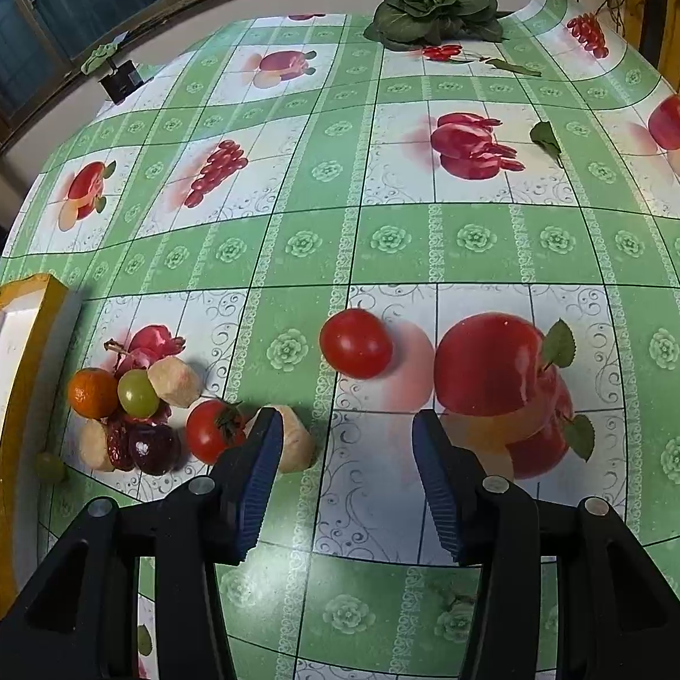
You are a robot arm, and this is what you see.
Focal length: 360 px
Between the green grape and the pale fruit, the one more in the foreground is the pale fruit.
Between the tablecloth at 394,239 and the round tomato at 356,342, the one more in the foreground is the round tomato.
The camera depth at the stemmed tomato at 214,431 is 5.4 inches.
